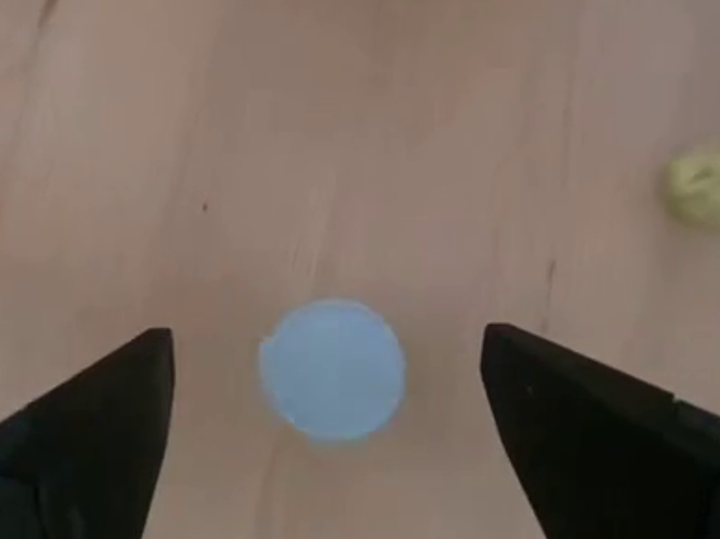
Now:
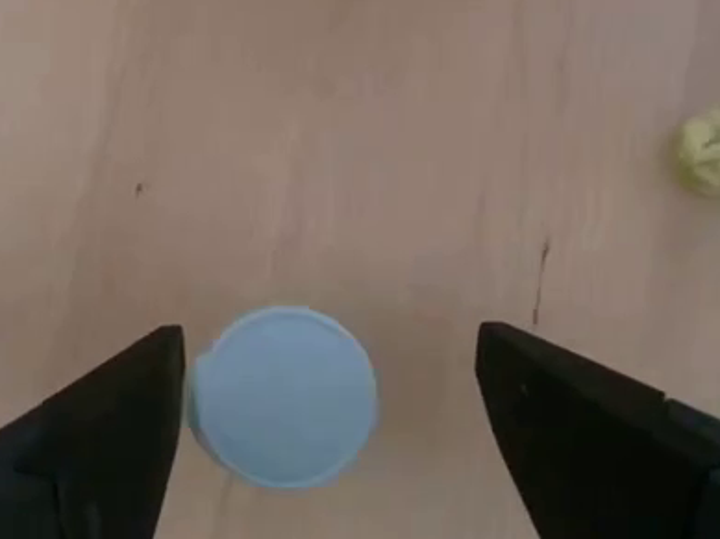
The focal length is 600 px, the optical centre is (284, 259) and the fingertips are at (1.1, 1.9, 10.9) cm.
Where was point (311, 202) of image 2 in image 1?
[351, 219]
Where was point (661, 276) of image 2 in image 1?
[654, 293]
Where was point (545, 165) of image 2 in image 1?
[553, 195]
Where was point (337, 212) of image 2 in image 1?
[373, 227]
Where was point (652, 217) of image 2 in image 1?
[648, 242]
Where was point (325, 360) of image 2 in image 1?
[360, 347]
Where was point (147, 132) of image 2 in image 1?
[213, 160]
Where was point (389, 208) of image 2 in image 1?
[418, 225]
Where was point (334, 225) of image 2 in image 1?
[369, 239]
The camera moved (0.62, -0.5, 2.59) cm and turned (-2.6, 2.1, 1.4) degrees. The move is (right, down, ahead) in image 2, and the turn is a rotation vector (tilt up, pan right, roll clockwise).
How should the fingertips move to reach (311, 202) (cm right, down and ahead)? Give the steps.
Match in image 1: (351, 219)
Lens distortion: small
With the camera's turn undone = (351, 219) rotated by (2.6, -2.1, -1.4) degrees = (328, 190)
Disparity in x = 328 − 311 = 17 px
Pixels from centre = 328 − 284 = 44 px
Depth = (focal length × move right − pixels from centre × move ahead) ÷ disparity = (600 × 0.62 − 44 × 2.59) ÷ 17 = (372 − 113.96) ÷ 17 = 258.04 ÷ 17 = 15.2 cm
Right of the camera = (x − centre x) × depth ÷ focal length = (311 − 284) × 15.2 ÷ 600 = 0.7 cm
Down from the camera = (y − centre y) × depth ÷ focal length = (202 − 259) × 15.2 ÷ 600 = -1.4 cm
Offset = (right, down, depth) − fingertips = (0.7, -1.4, 15.2) − (1.1, 1.9, 10.9) = (-0.4, -3.3, 4.3) cm
Is that point where the fingertips would close? no
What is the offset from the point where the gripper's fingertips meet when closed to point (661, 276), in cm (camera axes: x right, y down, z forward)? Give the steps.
Match in image 1: (654, 293)
Lens distortion: small
With the camera's turn undone = (654, 293) rotated by (2.6, -2.1, -1.4) degrees = (624, 257)
Disparity in x = 624 − 661 = -37 px
Pixels from centre = 624 − 284 = 340 px
Depth = (focal length × move right − pixels from centre × move ahead) ÷ disparity = (600 × 0.62 − 340 × 2.59) ÷ (-37) = (372 − 880.6) ÷ (-37) = -508.6 ÷ (-37) = 13.7 cm
Right of the camera = (x − centre x) × depth ÷ focal length = (661 − 284) × 13.7 ÷ 600 = 8.6 cm
Down from the camera = (y − centre y) × depth ÷ focal length = (276 − 259) × 13.7 ÷ 600 = 0.4 cm
Offset = (right, down, depth) − fingertips = (8.6, 0.4, 13.7) − (1.1, 1.9, 10.9) = (7.5, -1.5, 2.8) cm
Is that point where the fingertips would close? no
